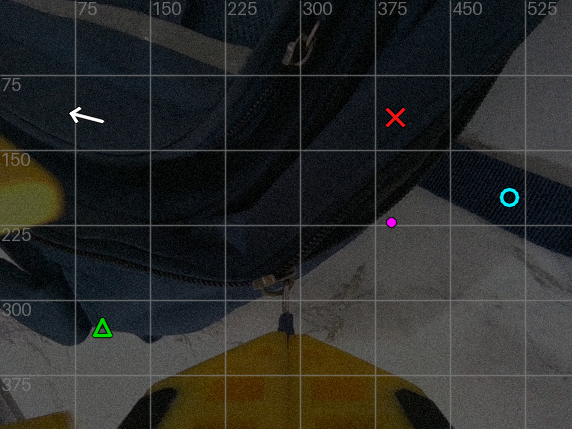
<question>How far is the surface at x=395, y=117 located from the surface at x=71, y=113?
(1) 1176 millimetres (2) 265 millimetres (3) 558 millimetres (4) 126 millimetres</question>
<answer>(4) 126 millimetres</answer>
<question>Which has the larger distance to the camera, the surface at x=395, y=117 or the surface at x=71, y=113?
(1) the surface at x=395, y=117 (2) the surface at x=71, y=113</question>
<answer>(2) the surface at x=71, y=113</answer>
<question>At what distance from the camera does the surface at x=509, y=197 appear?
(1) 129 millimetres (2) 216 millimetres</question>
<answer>(1) 129 millimetres</answer>
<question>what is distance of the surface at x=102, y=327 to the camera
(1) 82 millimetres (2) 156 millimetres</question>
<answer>(2) 156 millimetres</answer>
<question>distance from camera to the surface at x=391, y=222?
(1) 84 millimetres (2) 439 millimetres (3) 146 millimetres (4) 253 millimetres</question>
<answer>(3) 146 millimetres</answer>
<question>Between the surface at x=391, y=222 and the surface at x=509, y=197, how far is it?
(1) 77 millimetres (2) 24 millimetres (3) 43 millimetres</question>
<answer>(3) 43 millimetres</answer>
